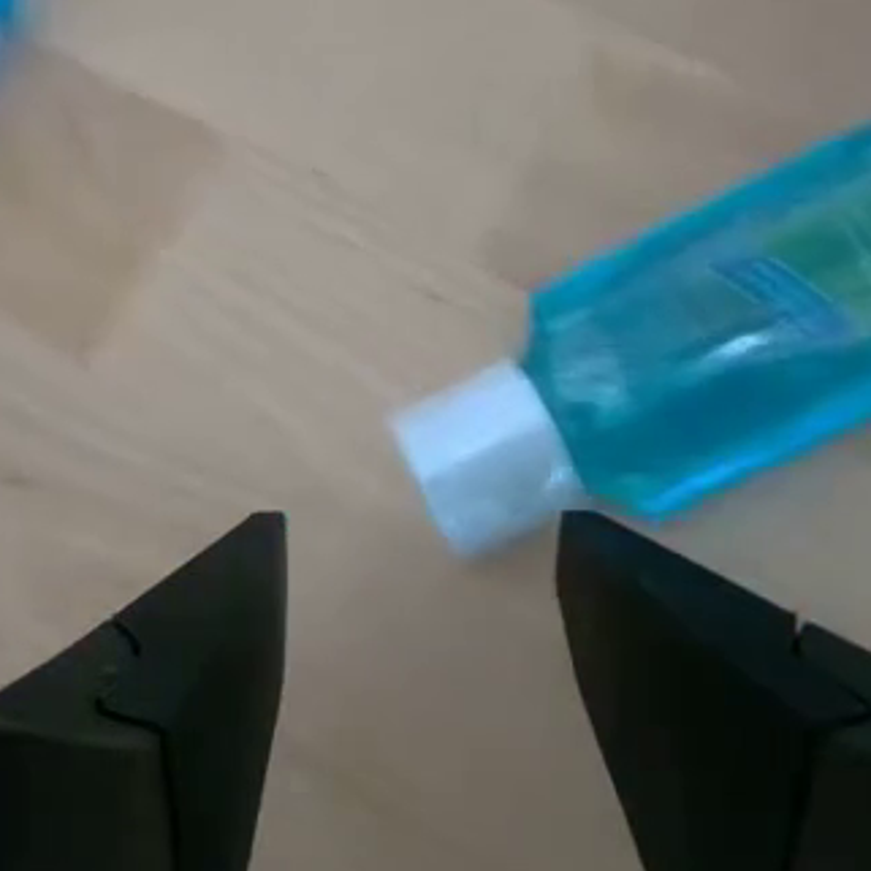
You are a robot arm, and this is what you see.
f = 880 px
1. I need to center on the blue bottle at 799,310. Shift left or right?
Right
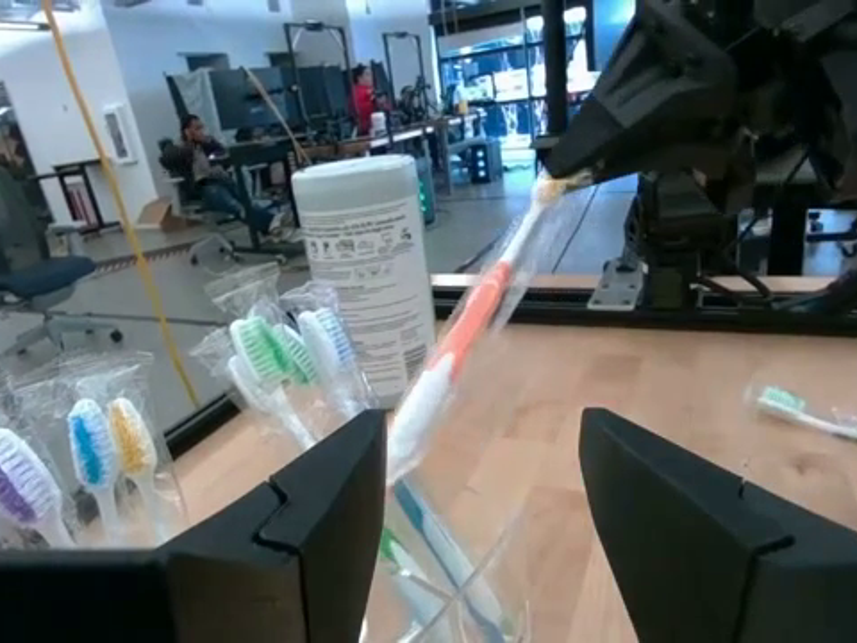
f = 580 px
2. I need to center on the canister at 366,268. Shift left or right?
Left
